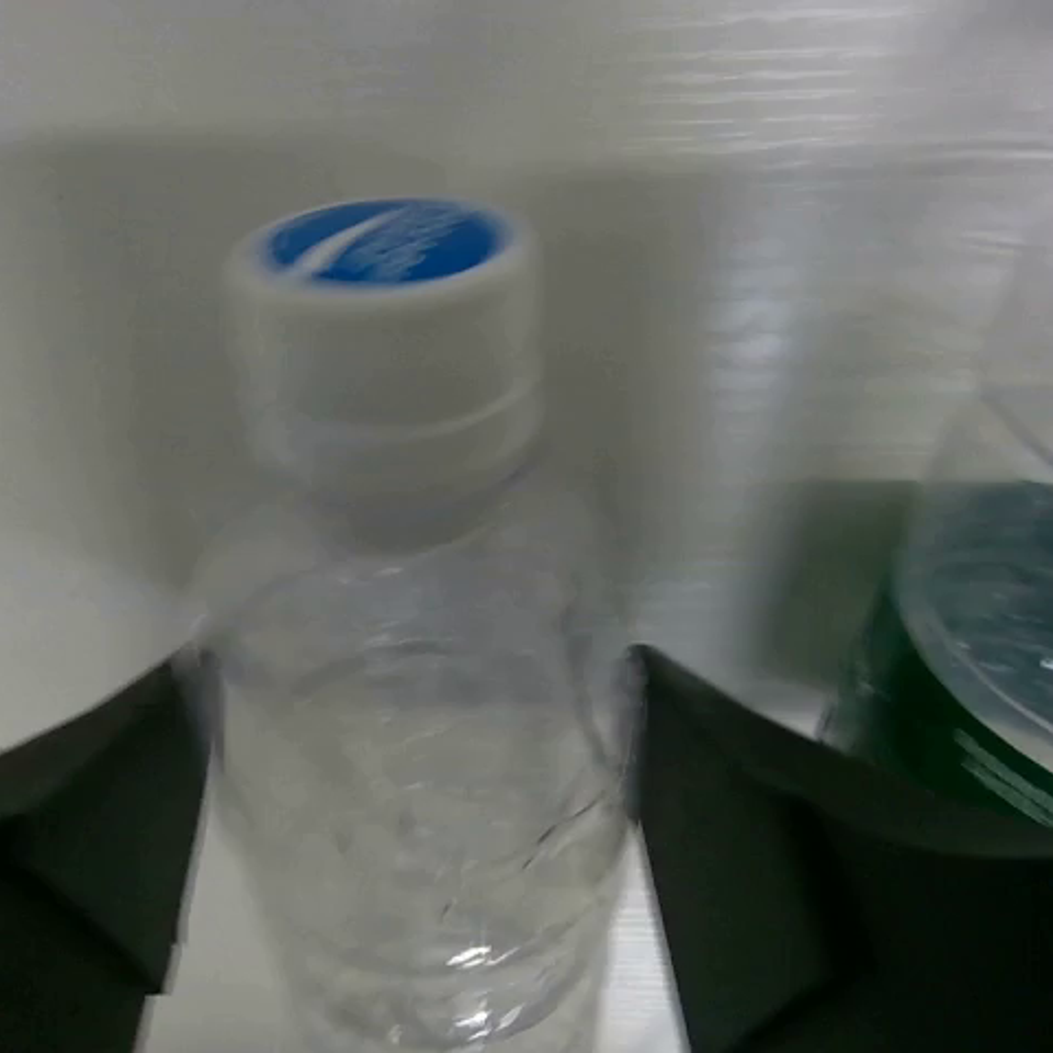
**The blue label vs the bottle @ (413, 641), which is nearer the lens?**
The blue label.

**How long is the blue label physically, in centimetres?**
Approximately 3.1cm.

